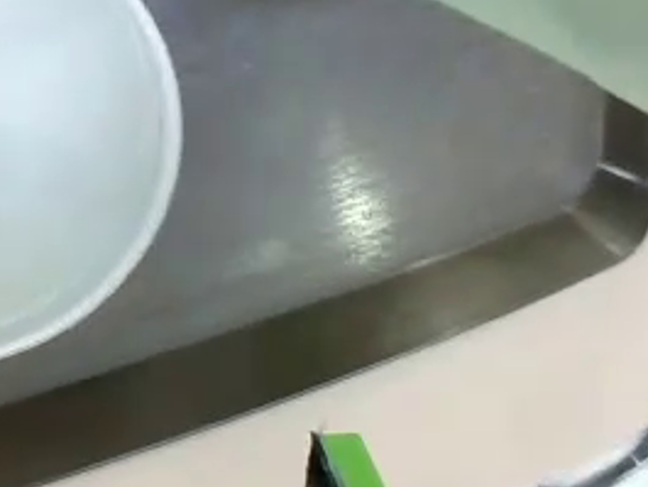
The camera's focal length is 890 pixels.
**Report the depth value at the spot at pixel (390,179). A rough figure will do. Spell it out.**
thirty-two centimetres

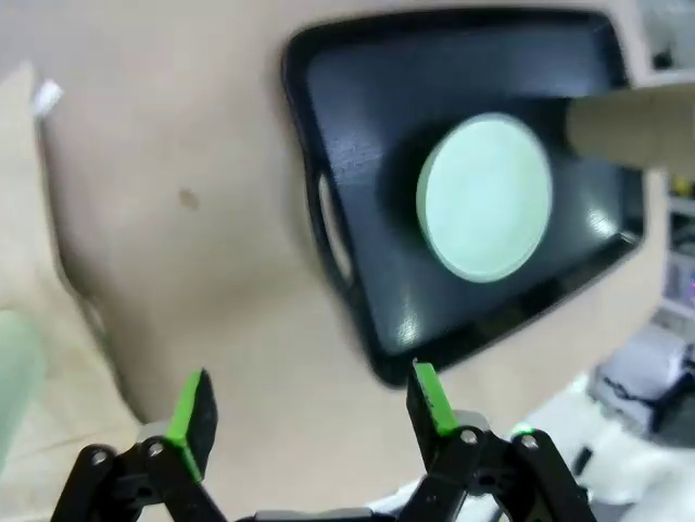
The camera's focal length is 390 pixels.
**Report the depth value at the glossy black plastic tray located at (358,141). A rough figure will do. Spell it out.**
twenty-eight centimetres

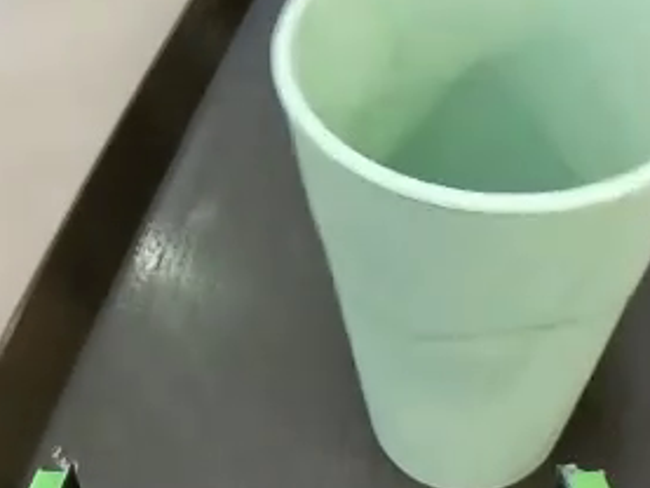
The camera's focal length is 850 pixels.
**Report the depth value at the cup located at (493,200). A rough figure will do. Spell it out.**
thirteen centimetres

